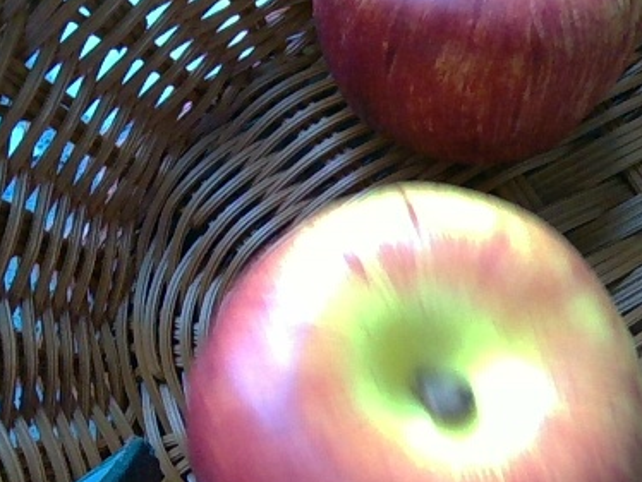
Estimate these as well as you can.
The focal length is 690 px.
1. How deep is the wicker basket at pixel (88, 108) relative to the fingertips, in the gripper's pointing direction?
Estimated 80 mm.
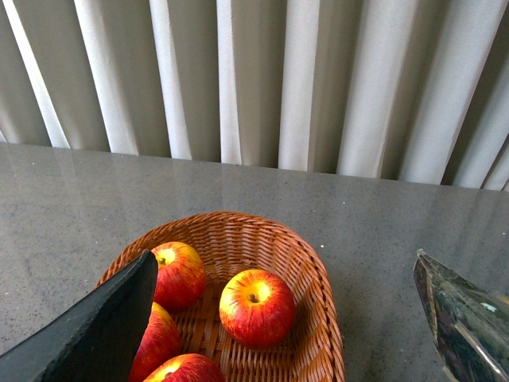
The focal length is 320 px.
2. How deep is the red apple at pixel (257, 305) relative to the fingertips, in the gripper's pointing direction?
Estimated 118 mm.
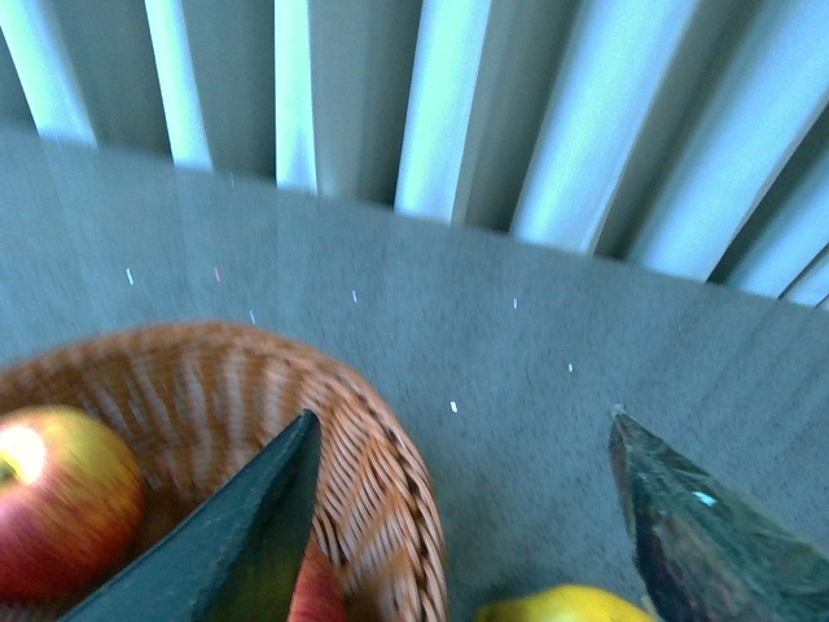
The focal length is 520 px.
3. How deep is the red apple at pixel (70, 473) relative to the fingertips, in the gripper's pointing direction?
Estimated 59 mm.
